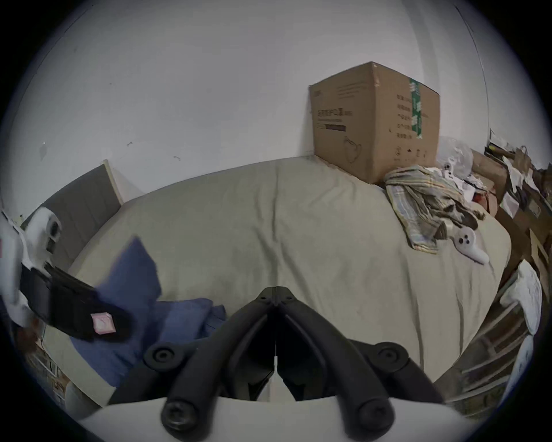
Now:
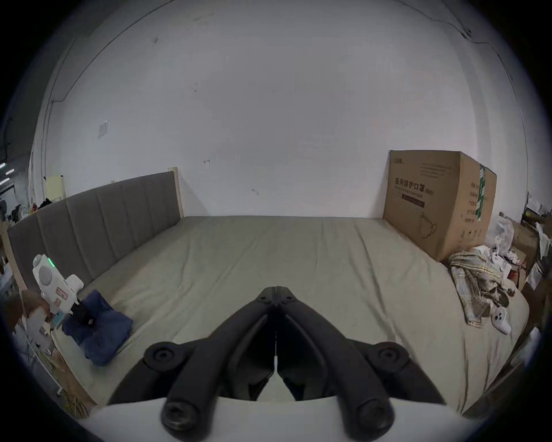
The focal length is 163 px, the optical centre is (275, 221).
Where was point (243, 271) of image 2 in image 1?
[153, 229]
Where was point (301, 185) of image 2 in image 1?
[218, 139]
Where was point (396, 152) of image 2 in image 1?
[314, 86]
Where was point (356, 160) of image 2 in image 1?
[270, 102]
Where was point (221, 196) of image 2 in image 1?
[149, 172]
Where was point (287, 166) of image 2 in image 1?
[200, 124]
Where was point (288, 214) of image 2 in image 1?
[213, 170]
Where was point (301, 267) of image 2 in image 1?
[202, 212]
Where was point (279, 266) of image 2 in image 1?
[183, 216]
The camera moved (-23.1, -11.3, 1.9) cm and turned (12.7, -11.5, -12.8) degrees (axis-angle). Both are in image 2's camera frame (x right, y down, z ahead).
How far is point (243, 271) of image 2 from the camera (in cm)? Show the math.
Match in image 1: (153, 229)
Lens distortion: too large to triangulate
Depth by eye ≈ 52.5 cm
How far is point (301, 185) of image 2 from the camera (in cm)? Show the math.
Match in image 1: (218, 139)
Lens distortion: too large to triangulate
Depth by eye ≈ 101.7 cm
